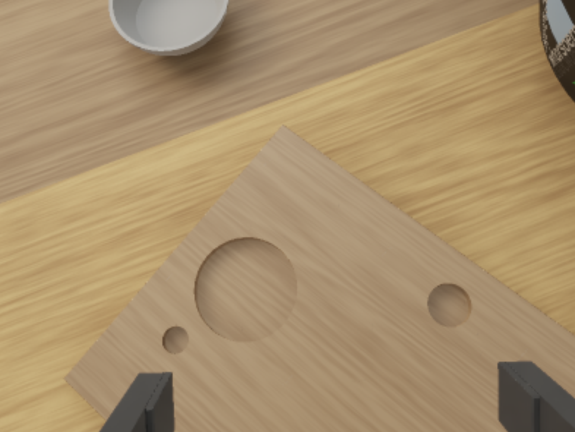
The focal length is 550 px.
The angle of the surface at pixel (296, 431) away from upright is 90°.
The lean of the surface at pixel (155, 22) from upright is 90°.
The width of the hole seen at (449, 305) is 0.02 m.
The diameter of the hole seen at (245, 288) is 0.05 m.
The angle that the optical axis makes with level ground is 75°.
